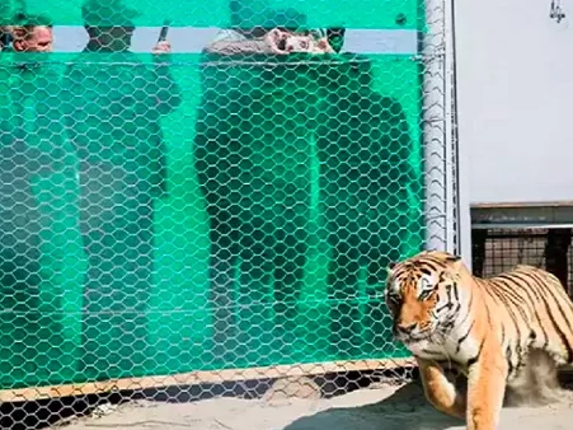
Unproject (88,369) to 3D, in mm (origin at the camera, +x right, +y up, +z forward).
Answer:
(-986, -768, 5280)

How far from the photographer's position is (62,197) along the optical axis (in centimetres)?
523

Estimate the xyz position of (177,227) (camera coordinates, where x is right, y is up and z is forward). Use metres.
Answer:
(-0.56, -0.06, 5.38)

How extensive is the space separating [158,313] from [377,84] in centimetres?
166

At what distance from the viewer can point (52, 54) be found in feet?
17.2

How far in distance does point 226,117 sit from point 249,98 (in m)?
0.16

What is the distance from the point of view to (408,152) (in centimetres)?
563

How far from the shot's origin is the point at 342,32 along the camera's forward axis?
5598 mm

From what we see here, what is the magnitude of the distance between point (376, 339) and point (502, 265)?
1855 mm

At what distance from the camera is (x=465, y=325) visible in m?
4.73

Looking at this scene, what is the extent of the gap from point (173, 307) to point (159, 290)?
109 millimetres

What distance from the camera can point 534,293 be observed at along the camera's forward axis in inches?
219

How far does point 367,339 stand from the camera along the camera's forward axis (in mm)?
5631

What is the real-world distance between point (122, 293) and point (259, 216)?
804 millimetres

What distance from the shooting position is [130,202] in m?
5.32

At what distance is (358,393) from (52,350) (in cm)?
161

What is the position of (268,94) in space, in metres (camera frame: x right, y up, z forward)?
(-0.09, 0.63, 5.51)

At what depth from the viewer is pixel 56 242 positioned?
5223mm
